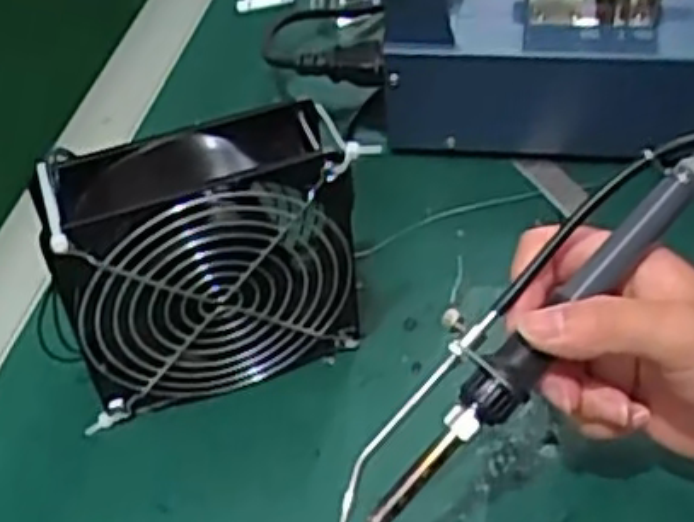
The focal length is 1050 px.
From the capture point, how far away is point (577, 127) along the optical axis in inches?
21.08

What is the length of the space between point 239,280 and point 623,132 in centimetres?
22.2

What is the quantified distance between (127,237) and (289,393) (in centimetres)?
12.3

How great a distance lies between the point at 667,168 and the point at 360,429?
0.564 ft

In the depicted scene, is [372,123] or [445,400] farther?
[372,123]

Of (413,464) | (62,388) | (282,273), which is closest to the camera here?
(413,464)

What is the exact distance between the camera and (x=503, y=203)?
539 mm

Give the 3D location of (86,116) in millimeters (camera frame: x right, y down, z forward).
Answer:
(-155, -86, 622)

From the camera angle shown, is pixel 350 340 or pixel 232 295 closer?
pixel 232 295

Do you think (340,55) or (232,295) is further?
(340,55)

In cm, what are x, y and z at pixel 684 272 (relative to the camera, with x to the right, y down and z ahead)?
(12.2, 0.4, 37.9)

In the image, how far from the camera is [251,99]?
2.213 ft

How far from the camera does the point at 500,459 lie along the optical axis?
1.443ft

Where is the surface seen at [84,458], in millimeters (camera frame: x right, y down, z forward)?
(-115, 86, 456)

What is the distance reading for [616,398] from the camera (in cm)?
38.1

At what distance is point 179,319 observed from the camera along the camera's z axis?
43.1cm

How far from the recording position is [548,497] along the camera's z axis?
427 mm

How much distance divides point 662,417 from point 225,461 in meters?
0.183

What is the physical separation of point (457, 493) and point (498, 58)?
8.54 inches

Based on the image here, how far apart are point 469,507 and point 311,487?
0.067 meters

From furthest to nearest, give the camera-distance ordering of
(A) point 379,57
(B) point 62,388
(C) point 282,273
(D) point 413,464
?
(A) point 379,57 > (B) point 62,388 > (C) point 282,273 > (D) point 413,464

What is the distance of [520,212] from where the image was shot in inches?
21.17

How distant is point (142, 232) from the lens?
0.393m
